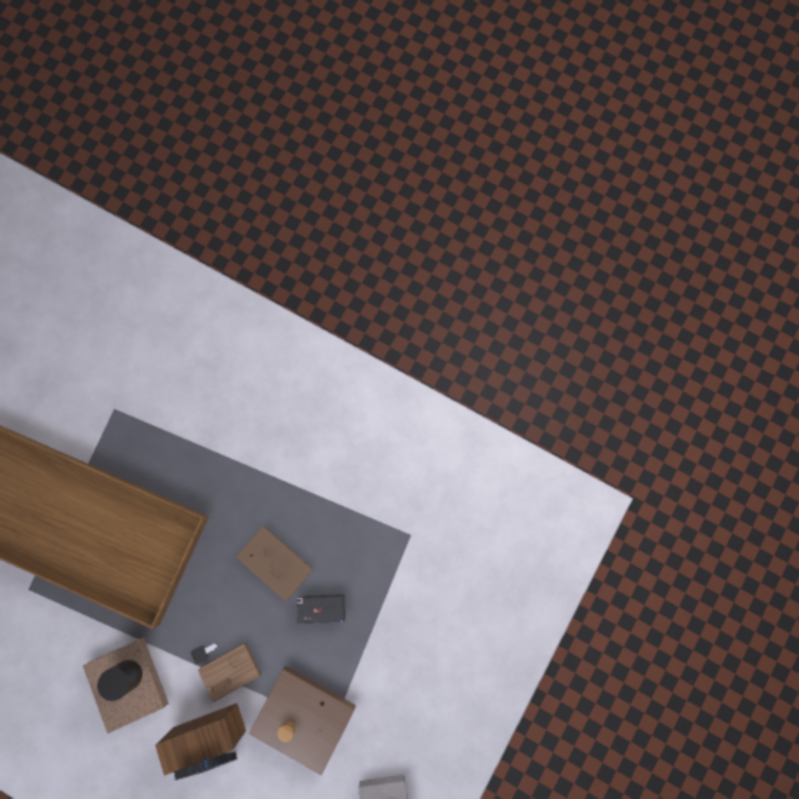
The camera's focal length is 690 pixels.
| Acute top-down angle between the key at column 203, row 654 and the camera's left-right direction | 28° |
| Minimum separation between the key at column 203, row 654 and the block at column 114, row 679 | 2.3 inches |
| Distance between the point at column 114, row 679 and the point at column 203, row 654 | 5.0 inches |
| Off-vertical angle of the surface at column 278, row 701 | 90° |
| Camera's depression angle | 82° |
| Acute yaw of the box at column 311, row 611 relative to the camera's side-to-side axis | 3° |
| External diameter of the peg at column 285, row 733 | 0.9 inches |
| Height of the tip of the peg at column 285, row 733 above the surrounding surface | 0.7 inches |
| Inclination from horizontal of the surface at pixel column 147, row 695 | 0° |
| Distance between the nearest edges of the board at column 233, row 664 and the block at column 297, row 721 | 1.0 inches |
